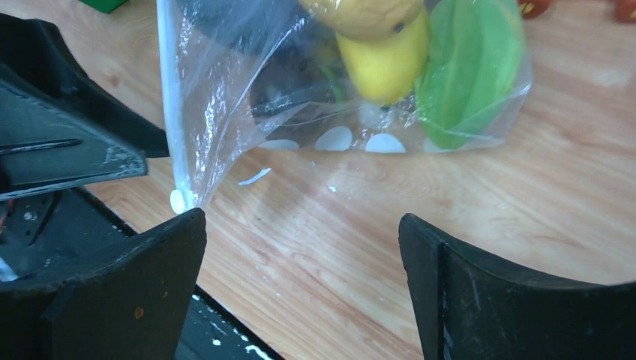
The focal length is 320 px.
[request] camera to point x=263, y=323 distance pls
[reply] 10.4 in
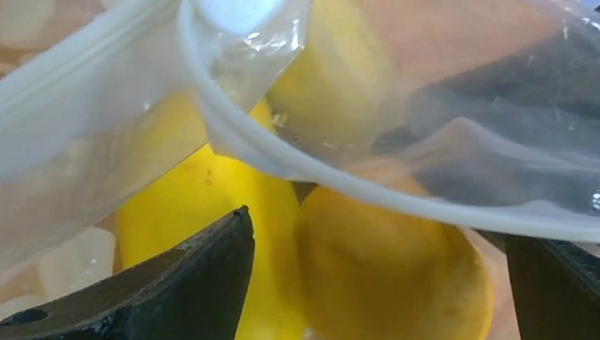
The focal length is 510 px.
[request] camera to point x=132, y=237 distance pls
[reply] 6.5 in
